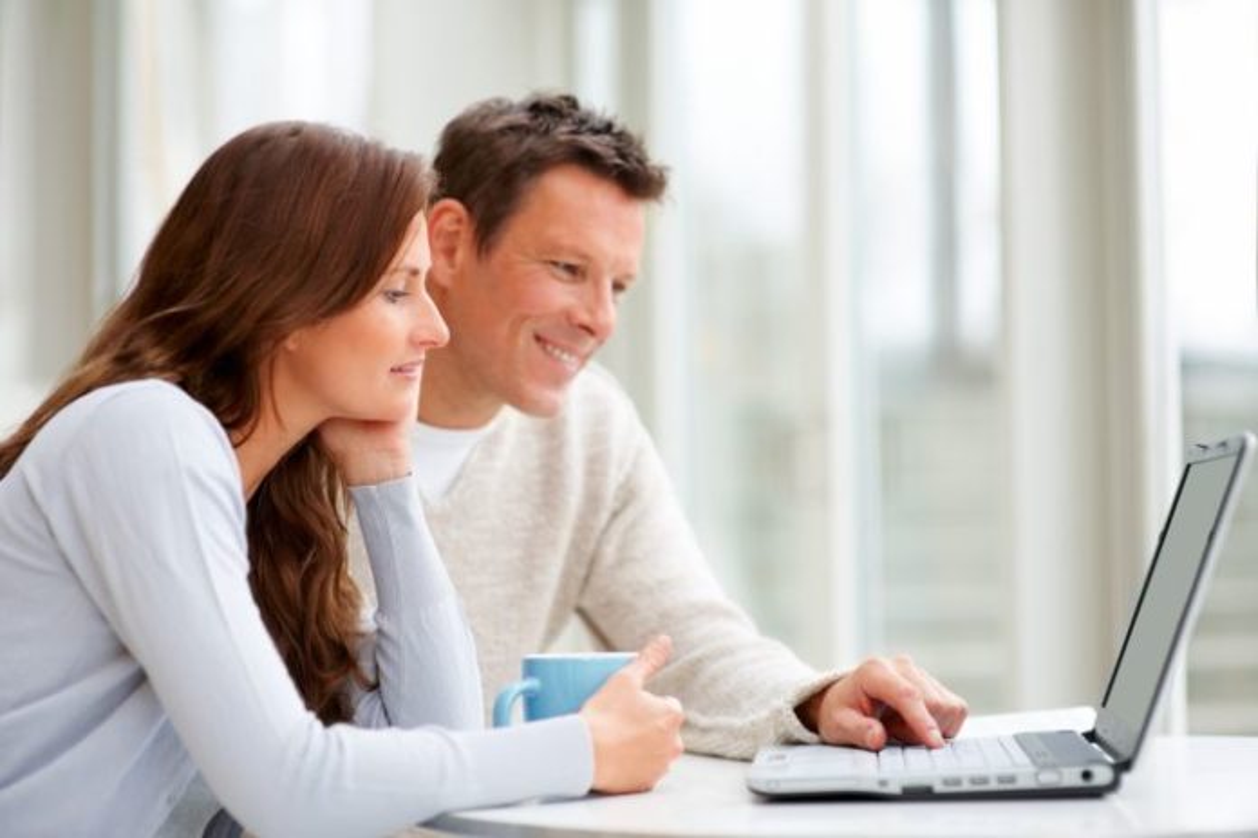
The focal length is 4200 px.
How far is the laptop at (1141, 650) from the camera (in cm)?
311.2
